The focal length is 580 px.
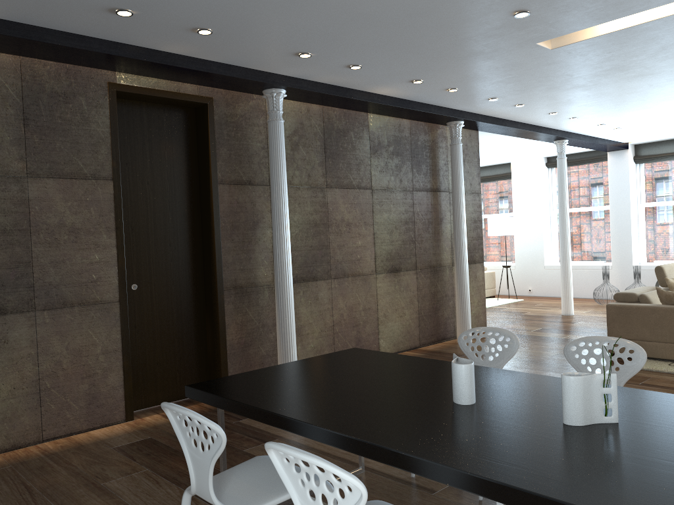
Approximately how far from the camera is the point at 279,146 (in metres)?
5.60

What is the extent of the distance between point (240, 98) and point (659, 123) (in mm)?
6832

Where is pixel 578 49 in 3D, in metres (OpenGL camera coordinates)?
(2.12, 1.78, -5.13)

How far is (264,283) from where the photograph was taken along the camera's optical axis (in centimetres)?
581

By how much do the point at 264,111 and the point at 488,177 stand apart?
29.0 ft

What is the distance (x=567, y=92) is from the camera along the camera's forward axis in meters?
6.70

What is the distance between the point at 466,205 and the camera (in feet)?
26.9

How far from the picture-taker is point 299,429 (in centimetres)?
226

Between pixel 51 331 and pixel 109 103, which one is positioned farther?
pixel 109 103

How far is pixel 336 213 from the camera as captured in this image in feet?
21.3

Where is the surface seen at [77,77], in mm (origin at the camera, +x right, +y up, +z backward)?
(-2049, 1383, -4618)

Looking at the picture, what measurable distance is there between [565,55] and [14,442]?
554 centimetres

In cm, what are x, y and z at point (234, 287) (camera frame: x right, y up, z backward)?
(-98, -33, -557)

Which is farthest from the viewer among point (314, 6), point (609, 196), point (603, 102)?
point (609, 196)

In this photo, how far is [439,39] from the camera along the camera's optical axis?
4.70m

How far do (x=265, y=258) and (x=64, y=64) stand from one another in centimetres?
244

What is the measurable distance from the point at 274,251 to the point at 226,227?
51 cm

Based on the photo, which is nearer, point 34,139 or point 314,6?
point 314,6

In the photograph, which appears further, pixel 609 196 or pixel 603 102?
pixel 609 196

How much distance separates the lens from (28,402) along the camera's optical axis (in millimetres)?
4338

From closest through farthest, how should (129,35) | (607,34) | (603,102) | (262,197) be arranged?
(129,35), (607,34), (262,197), (603,102)

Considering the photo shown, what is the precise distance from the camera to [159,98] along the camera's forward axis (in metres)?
5.16

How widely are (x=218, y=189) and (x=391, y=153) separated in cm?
251
